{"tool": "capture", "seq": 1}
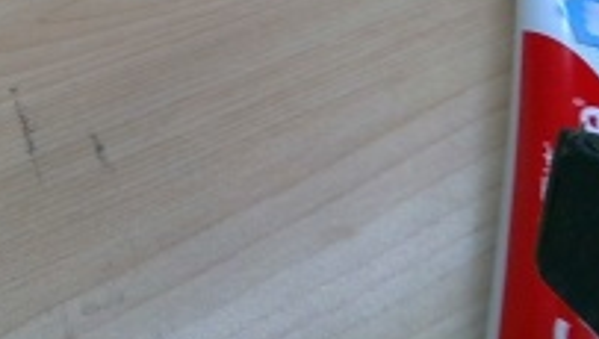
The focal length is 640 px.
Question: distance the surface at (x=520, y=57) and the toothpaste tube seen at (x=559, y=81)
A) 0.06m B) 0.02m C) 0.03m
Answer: B

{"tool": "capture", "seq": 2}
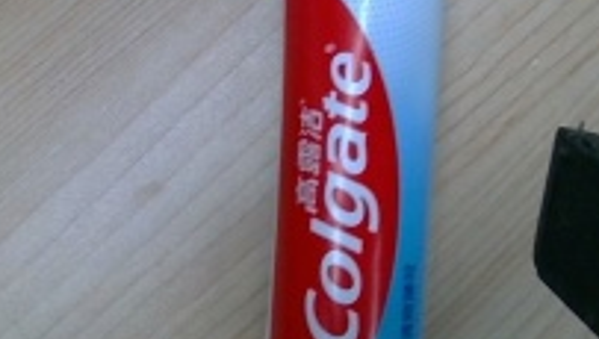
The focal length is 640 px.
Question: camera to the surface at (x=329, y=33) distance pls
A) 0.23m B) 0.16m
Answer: B

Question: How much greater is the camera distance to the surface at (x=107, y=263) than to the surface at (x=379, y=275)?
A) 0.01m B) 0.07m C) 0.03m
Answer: C

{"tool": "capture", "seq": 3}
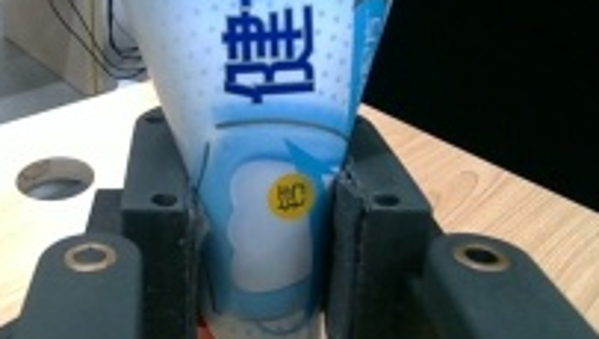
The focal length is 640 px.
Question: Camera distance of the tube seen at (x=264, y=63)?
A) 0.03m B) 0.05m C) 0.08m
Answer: C

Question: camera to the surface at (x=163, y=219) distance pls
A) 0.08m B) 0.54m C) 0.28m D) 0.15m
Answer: A

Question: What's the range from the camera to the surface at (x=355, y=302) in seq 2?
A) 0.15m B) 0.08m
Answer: A

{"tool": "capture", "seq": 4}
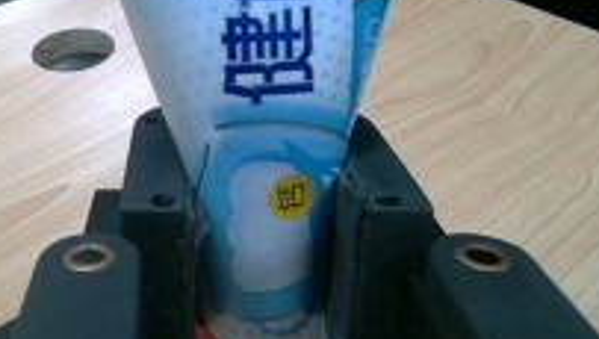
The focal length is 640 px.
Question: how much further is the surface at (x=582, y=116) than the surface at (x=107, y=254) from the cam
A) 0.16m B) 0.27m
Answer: B

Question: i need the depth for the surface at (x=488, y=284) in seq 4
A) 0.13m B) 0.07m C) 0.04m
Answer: B

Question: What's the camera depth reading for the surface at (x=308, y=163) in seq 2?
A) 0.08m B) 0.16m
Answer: B

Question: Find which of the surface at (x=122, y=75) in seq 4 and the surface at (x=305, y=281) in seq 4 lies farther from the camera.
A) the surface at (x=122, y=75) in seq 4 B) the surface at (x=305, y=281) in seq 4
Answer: A

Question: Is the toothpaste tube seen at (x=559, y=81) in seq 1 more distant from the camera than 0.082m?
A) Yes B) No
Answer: A

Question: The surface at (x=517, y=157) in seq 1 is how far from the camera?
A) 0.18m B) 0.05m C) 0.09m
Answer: A

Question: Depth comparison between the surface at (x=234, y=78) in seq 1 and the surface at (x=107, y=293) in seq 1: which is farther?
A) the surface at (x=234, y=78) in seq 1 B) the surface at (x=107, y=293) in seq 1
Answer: A

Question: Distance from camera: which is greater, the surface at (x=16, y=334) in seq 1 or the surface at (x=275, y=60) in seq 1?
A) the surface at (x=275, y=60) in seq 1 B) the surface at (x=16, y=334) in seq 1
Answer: A

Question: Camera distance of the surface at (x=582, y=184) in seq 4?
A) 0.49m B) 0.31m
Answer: B

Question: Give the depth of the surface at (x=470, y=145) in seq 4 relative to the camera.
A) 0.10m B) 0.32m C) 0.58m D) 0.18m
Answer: B

